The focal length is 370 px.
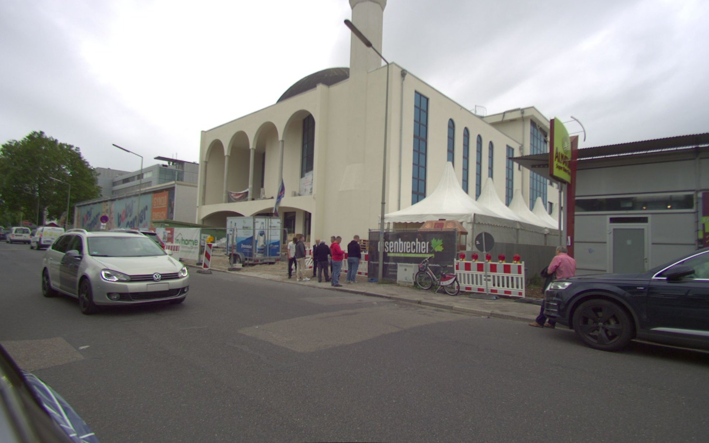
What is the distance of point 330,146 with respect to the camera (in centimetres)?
2476

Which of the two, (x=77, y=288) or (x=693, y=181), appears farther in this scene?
(x=693, y=181)

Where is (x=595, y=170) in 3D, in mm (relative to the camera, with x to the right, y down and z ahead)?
(9207, -1819, 13738)

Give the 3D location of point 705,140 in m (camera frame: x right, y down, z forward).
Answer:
(11.16, -2.44, 11.55)

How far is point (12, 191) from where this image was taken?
72.7 meters

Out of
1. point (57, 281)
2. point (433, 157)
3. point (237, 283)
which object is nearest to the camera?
point (57, 281)

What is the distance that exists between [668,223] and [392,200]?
1224 cm

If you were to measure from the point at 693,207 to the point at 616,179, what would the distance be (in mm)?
2273

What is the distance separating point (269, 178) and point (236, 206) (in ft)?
12.3

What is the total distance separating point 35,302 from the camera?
7.32 metres

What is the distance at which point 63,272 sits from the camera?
718cm

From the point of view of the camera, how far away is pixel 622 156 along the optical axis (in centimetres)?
1300

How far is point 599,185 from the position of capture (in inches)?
537

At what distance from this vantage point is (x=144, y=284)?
692cm

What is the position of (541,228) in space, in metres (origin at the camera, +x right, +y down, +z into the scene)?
(11.61, 0.47, 22.17)

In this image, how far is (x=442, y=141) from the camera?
2577 centimetres

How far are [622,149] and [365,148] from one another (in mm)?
13012

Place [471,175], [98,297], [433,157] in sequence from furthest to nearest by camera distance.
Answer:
[471,175] > [433,157] > [98,297]

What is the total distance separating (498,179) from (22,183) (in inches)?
3409

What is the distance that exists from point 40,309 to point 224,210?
88.8 ft

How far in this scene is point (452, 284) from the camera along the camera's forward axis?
1129 cm

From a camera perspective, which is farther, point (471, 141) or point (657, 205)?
point (471, 141)

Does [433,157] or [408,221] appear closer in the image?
[408,221]
